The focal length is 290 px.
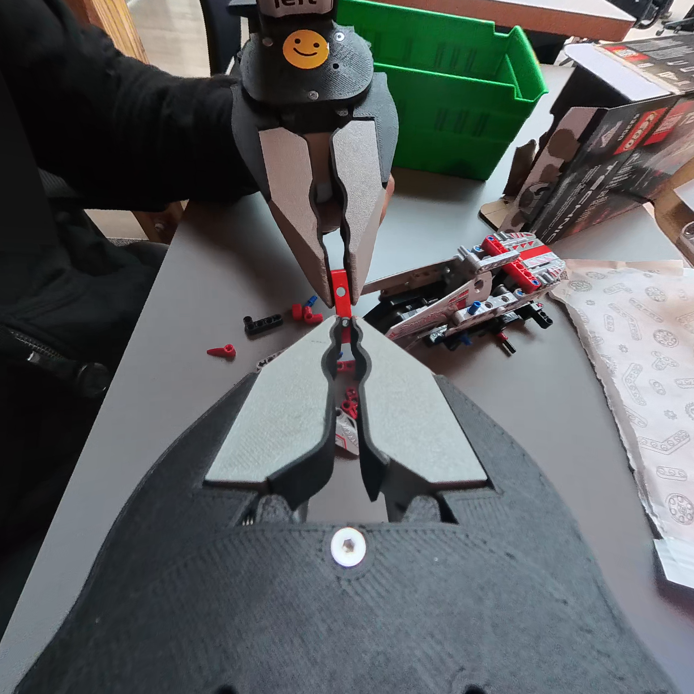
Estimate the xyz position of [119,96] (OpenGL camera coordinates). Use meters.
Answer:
(-0.204, 0.224, -0.261)

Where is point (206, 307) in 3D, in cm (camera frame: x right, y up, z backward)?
(-12.4, 3.5, -25.7)

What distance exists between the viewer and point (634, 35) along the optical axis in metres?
2.743

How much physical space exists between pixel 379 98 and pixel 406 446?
0.189 meters

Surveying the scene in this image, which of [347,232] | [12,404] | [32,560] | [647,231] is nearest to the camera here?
[347,232]

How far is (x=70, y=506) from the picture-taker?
0.179 metres

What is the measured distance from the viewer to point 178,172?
29.0 cm

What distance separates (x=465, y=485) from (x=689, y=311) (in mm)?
360

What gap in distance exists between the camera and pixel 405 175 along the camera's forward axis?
0.384 metres

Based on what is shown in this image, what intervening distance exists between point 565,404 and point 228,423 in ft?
0.879

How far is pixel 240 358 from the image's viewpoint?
0.236 m

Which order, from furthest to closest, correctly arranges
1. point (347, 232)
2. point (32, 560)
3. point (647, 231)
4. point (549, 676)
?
point (647, 231), point (32, 560), point (347, 232), point (549, 676)

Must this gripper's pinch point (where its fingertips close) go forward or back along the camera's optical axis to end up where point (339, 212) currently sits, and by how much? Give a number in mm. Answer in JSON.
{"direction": "forward", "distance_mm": 59}

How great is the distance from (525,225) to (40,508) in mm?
484

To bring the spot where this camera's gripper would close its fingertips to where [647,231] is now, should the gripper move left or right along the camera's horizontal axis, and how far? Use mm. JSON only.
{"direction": "right", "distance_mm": 375}

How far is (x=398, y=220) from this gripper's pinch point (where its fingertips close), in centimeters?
23.6

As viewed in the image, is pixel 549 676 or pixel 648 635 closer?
pixel 549 676

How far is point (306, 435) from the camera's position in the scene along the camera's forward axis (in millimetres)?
75

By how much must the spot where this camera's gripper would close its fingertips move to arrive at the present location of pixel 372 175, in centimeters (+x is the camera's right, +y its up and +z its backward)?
(1.4, 7.8, -0.4)

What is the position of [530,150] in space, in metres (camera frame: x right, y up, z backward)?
(0.215, 0.232, -0.343)

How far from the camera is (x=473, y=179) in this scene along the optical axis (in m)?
0.391

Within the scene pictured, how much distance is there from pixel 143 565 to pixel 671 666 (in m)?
0.285

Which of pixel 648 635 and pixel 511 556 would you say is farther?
pixel 648 635

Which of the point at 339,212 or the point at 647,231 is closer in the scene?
the point at 339,212

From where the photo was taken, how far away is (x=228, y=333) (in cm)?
24.7

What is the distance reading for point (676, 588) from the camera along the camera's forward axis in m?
0.183

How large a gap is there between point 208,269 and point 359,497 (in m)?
0.240
